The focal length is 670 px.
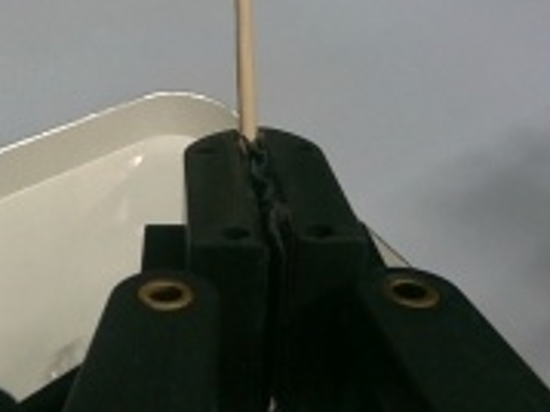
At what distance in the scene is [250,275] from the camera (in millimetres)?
79

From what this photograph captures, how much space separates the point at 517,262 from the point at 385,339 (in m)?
0.240

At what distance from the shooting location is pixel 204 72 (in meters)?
0.318

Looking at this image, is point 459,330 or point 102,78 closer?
point 459,330

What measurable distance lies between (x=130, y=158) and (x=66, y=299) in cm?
7.1

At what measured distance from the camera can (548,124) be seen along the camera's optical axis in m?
0.370

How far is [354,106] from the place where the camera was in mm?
334

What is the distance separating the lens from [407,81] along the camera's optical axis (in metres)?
0.361

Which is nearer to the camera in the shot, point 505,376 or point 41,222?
point 505,376

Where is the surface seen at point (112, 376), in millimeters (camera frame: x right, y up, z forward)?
(-15, -16, 60)

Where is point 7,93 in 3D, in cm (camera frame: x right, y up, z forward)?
(-11.4, 4.8, 27.0)

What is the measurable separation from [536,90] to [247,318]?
13.81 inches

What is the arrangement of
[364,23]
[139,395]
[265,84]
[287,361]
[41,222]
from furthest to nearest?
[364,23]
[265,84]
[41,222]
[287,361]
[139,395]

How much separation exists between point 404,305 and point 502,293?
0.217 metres

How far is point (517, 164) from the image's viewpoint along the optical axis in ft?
1.111

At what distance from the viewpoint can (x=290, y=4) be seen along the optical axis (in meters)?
0.382

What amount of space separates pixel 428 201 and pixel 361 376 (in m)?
0.234

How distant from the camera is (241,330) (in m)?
0.081

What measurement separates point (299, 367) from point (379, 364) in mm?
16

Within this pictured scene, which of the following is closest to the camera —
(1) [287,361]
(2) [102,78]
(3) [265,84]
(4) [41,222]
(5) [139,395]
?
(5) [139,395]

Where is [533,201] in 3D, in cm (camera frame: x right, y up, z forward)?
(11.6, 0.3, 32.3)

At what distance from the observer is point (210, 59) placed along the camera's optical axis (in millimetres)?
325
